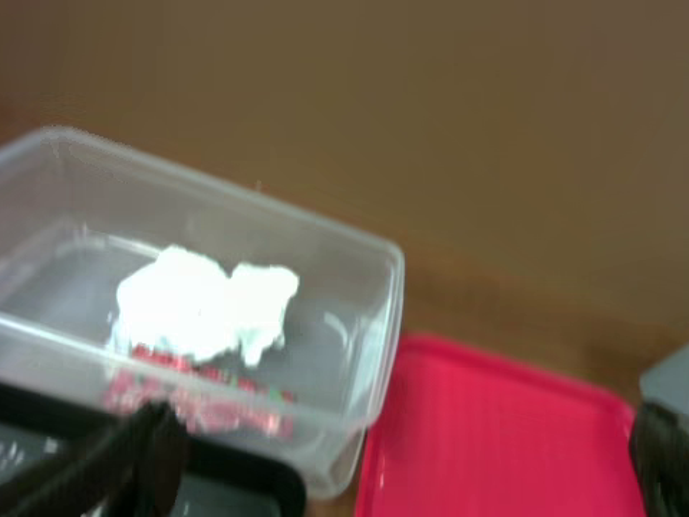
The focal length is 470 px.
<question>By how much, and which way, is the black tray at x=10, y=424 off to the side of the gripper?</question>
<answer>Maybe 26.1 centimetres left.</answer>
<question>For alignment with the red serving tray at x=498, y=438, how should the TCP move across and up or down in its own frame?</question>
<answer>I'd say 8.4 centimetres right and 26.6 centimetres down.</answer>
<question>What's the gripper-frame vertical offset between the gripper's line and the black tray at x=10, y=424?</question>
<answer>That's 15.8 centimetres down, gripper frame.</answer>
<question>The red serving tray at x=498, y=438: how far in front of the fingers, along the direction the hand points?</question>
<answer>Close to 24.4 centimetres.</answer>
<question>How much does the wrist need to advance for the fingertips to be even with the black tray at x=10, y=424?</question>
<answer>15.3 centimetres ahead.</answer>
